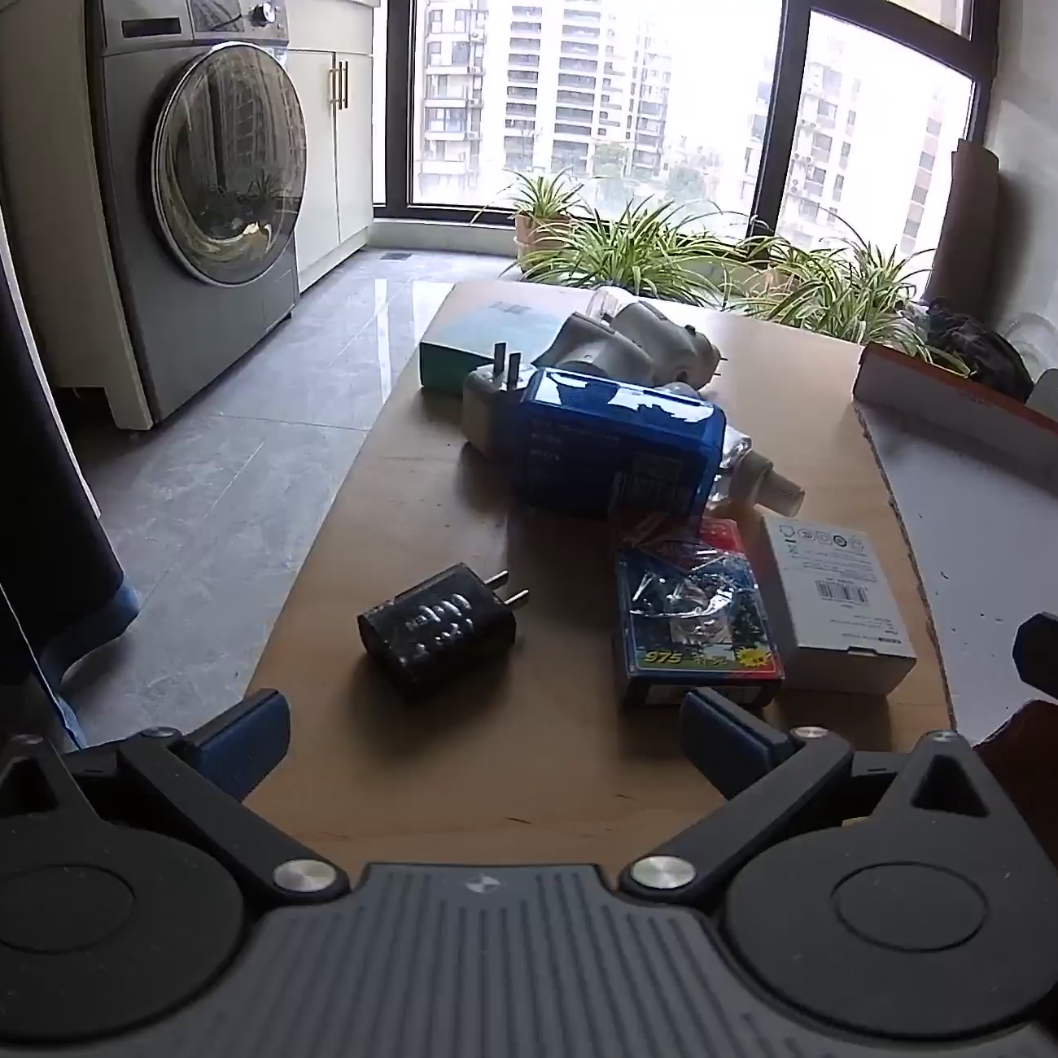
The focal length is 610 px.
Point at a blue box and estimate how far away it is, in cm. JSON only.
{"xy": [604, 446], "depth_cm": 24.6}
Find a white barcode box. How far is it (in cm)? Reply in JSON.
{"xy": [835, 618], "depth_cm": 20.5}
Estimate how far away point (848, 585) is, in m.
0.218
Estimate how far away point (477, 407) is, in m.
0.291
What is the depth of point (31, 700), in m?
0.558
